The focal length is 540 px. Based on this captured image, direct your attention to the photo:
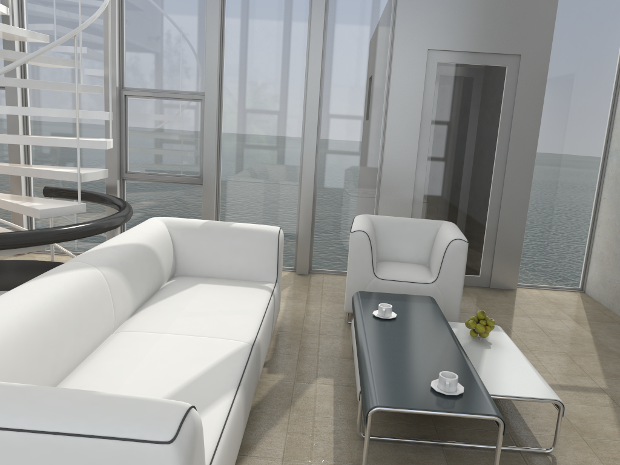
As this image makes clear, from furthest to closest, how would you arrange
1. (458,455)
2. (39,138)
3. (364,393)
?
(39,138), (458,455), (364,393)

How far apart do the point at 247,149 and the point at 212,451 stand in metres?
3.60

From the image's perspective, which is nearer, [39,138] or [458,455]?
[458,455]

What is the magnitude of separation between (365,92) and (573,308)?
2.61 meters

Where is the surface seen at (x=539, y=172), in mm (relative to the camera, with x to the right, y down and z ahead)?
(2104, -547, 4929)

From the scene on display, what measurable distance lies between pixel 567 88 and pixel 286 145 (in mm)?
2563

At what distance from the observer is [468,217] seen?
4955 millimetres

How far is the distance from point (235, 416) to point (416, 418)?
108 cm

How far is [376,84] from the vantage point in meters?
4.84

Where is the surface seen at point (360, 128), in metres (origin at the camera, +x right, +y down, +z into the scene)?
(0.46, -0.95, 4.92)

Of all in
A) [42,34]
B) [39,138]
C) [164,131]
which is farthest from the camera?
[164,131]

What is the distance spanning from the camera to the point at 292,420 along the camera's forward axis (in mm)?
2600

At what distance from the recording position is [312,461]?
2294mm

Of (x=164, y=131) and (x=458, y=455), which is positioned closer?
(x=458, y=455)

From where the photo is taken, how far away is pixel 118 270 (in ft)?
8.79

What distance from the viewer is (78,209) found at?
352cm

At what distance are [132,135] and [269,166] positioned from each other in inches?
51.4

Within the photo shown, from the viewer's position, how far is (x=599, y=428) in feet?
8.87

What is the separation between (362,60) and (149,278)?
9.42ft

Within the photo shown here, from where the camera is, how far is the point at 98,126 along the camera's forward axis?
198 inches

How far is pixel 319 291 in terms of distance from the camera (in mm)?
4619

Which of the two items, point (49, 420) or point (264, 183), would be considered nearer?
point (49, 420)

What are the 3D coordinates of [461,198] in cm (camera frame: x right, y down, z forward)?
(139, -31, 492)
